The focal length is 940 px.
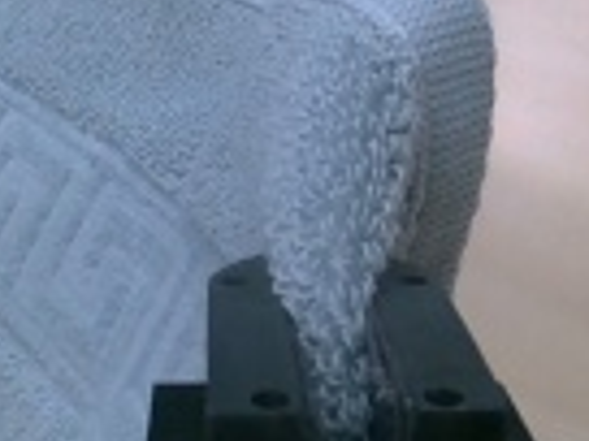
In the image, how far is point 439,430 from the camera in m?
0.077

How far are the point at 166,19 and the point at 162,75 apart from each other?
12 millimetres

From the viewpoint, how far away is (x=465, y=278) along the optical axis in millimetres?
321

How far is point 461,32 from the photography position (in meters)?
0.120

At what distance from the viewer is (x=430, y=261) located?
126 mm

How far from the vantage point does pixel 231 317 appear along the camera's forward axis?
9.4cm

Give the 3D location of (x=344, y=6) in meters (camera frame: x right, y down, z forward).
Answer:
(0.006, -0.026, 0.119)

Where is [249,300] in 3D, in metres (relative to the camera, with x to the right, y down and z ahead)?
(-0.005, 0.009, 0.099)

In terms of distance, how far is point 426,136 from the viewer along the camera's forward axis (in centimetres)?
11.2

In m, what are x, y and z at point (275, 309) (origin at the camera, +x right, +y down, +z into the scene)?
(-0.002, 0.009, 0.096)

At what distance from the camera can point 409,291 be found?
0.099 m

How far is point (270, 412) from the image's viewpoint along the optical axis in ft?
0.252

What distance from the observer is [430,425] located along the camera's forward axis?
3.02 inches
